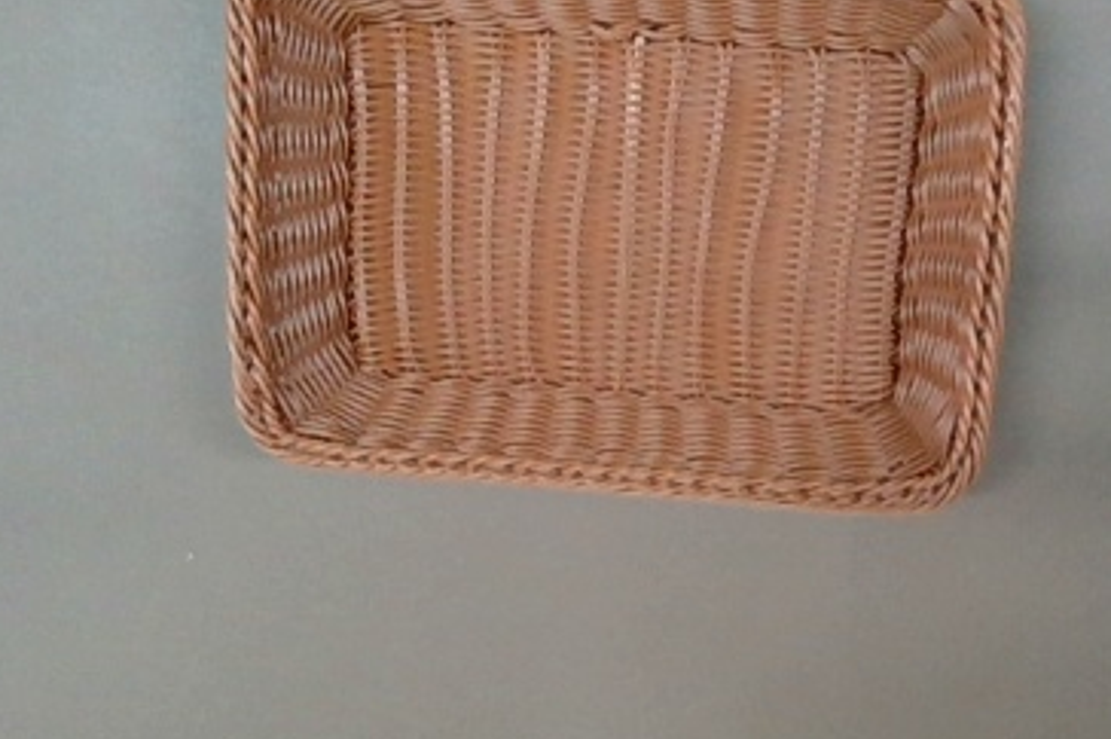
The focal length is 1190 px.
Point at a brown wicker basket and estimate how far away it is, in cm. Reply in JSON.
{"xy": [605, 206], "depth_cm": 57.8}
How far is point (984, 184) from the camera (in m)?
0.51
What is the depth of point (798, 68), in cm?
56.3
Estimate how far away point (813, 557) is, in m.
0.61
